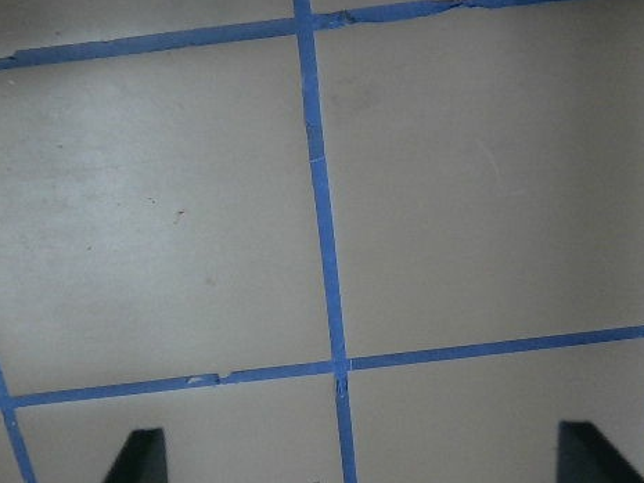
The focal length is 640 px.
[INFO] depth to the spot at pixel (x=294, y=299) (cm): 45.3
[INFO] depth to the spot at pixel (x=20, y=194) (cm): 41.5
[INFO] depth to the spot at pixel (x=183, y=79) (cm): 39.0
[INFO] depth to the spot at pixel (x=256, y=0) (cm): 37.4
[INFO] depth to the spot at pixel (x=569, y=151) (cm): 41.8
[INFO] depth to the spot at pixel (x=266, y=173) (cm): 41.6
